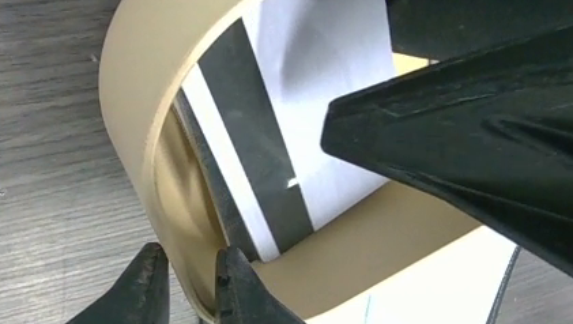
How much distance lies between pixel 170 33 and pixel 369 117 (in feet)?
0.140

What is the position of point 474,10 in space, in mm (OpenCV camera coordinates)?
(42, -34, 143)

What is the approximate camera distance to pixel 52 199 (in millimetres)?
149

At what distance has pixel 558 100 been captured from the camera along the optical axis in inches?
4.06

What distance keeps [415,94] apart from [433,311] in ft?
0.607

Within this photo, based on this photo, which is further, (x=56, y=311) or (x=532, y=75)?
(x=56, y=311)

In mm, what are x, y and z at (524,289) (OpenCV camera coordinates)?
(126, 69, 337)

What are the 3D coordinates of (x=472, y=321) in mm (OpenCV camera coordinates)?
(90, 79, 302)

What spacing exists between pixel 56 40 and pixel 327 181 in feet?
0.276

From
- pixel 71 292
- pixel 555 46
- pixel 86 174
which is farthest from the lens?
pixel 71 292

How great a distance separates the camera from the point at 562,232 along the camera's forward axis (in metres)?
0.123

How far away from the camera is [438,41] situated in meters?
0.151

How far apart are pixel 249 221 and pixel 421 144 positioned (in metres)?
0.059

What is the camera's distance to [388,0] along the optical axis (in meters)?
0.147

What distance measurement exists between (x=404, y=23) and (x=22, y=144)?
9.8 centimetres

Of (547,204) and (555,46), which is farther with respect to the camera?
(547,204)

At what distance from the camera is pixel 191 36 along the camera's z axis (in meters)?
0.100

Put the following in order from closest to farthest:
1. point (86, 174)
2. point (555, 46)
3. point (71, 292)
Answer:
point (555, 46) → point (86, 174) → point (71, 292)

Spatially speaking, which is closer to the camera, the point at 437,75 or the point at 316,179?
the point at 437,75

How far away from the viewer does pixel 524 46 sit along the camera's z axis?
10.5 cm

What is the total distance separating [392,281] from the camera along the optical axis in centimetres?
17.8

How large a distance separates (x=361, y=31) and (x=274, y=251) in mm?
69

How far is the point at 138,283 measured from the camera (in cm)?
10.6
